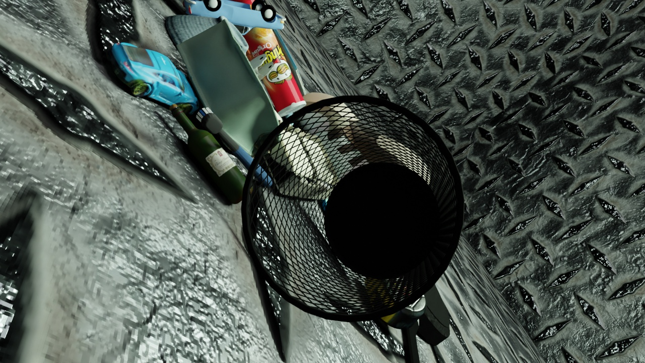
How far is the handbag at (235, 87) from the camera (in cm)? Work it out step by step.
Opposite edges: (199, 33), (255, 153)
Physical size across the view: about 14.5 cm
Apparent size = sqrt((255 - 199)^2 + (153 - 33)^2) = 132 px
Focal length: about 460 px
Distance = focal length * physical size / apparent size = 460 * 14.5 / 132 = 50.5 cm
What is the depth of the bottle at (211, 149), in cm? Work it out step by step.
Opposite edges: (169, 106), (242, 196)
Physical size across the view: about 10.5 cm
Apparent size = sqrt((242 - 169)^2 + (196 - 106)^2) = 116 px
Distance = focal length * physical size / apparent size = 460 * 10.5 / 116 = 41.6 cm
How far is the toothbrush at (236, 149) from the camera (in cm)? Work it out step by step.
Opposite edges: (198, 110), (272, 184)
Physical size across the view: about 10.1 cm
Apparent size = sqrt((272 - 198)^2 + (184 - 110)^2) = 105 px
Distance = focal length * physical size / apparent size = 460 * 10.1 / 105 = 44.2 cm
